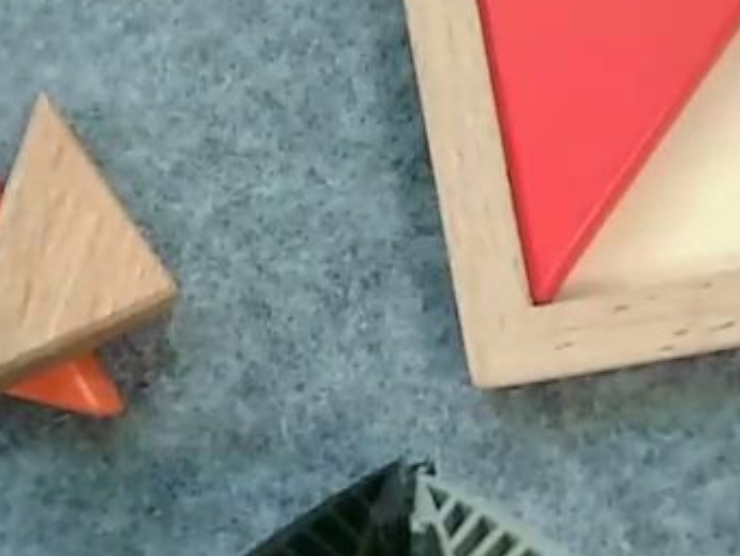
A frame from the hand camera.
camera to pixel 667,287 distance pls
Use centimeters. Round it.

Roughly 12 centimeters.

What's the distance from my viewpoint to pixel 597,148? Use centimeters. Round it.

Roughly 12 centimeters.

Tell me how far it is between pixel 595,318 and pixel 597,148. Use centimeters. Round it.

Roughly 2 centimeters.

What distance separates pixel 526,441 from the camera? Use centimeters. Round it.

Roughly 13 centimeters.

